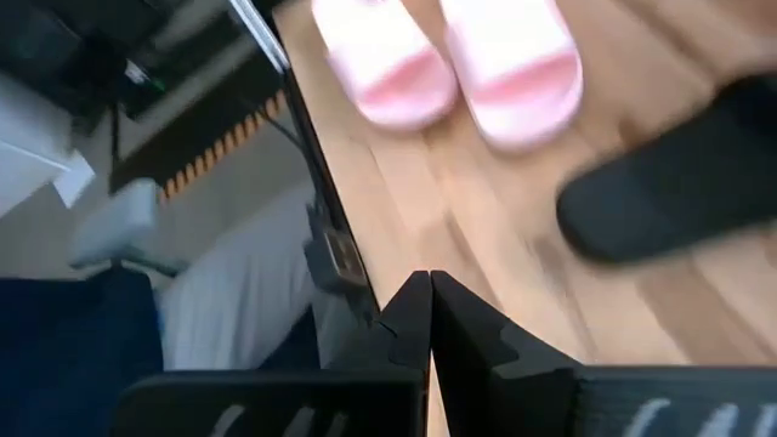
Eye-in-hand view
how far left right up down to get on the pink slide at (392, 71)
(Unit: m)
0.015m left and 0.057m up.

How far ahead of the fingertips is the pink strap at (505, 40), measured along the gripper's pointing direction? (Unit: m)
0.255m.

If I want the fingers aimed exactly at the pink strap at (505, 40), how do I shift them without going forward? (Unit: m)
0.077m right and 0.080m up.

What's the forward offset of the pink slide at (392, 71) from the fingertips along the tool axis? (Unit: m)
0.309m.

